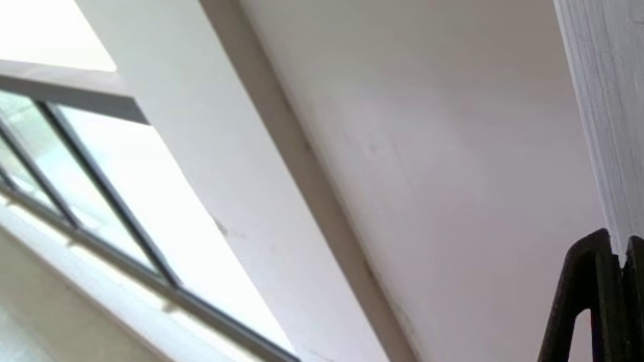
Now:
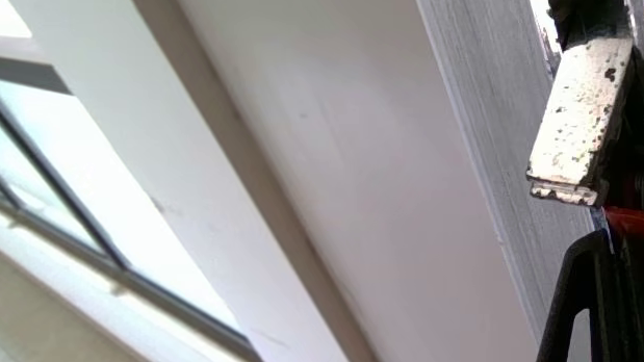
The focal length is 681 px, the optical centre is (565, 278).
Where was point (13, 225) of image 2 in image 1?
[70, 243]
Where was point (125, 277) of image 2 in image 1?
[177, 295]
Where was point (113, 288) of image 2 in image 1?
[165, 306]
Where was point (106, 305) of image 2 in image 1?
[156, 321]
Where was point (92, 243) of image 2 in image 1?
[146, 263]
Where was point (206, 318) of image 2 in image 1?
[254, 337]
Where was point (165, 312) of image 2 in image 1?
[214, 330]
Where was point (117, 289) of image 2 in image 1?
[168, 307]
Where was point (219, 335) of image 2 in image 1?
[267, 353]
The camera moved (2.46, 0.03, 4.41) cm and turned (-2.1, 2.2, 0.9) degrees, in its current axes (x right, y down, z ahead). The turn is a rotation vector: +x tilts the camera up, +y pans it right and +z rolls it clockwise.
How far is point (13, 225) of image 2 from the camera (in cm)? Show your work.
In image 1: (70, 243)
Lens distortion: too large to triangulate
Depth by eye ≈ 259.5 cm
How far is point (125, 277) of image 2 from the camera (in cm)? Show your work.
In image 1: (177, 295)
Lens distortion: small
Without the rotation = (177, 295) rotated by (2.1, -2.2, -0.9) degrees = (142, 277)
Shift in x = 142 - 125 = 17 px
Pixels from centre = 142 - 565 = -423 px
Depth = (focal length × move right - pixels from centre × move ahead) / shift = (681 × 2.46 - (-423) × 4.41) / 17 = (1675.26 - (-1865.43)) / 17 = 3540.69 / 17 = 208.3 cm
